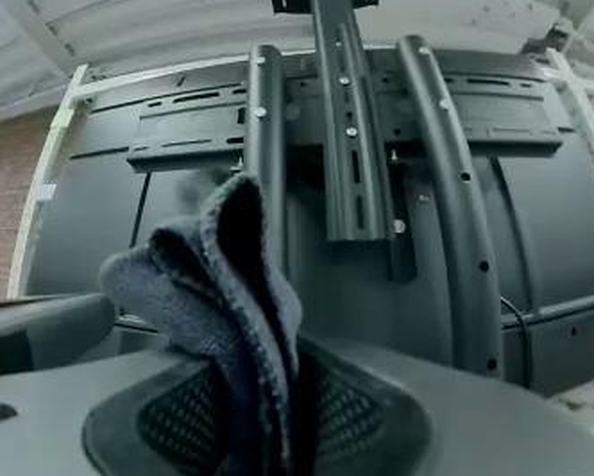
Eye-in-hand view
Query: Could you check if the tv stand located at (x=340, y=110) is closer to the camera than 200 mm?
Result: No
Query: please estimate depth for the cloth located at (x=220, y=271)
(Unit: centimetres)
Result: It's 6.9 cm away.
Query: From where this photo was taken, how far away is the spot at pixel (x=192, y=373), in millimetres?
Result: 73 mm from the camera.
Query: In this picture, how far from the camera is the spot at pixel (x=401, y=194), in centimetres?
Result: 34.9 cm or so.
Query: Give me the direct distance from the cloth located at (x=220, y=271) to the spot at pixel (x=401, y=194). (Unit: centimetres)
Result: ~32.9 cm
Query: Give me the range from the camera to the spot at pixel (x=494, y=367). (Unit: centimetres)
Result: 21.7 cm from the camera.
